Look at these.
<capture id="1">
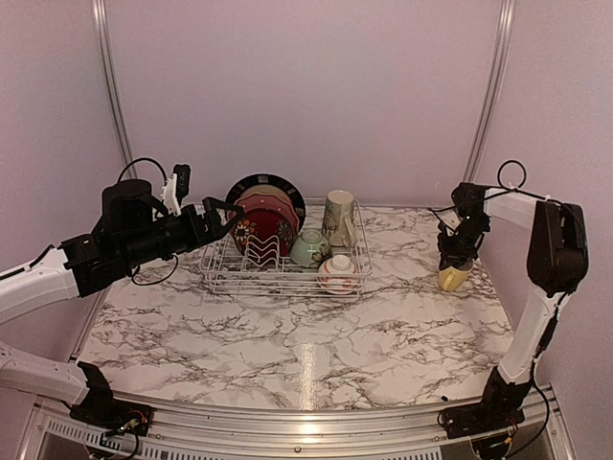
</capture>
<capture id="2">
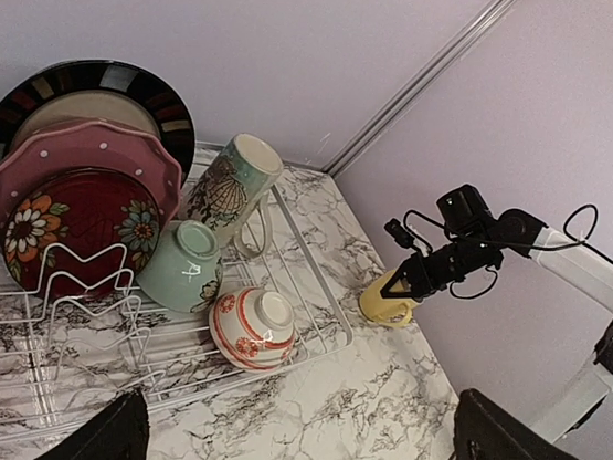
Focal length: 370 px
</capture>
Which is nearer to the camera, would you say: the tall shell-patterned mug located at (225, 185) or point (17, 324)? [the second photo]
point (17, 324)
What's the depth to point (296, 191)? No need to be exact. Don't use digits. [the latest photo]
seven hundred ninety-four millimetres
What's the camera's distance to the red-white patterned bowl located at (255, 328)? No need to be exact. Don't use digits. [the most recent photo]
three hundred ninety-seven millimetres
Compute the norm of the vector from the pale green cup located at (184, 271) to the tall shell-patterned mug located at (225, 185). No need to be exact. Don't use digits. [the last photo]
one hundred nineteen millimetres
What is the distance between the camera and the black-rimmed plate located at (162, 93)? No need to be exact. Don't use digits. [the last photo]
two hundred ninety-nine millimetres
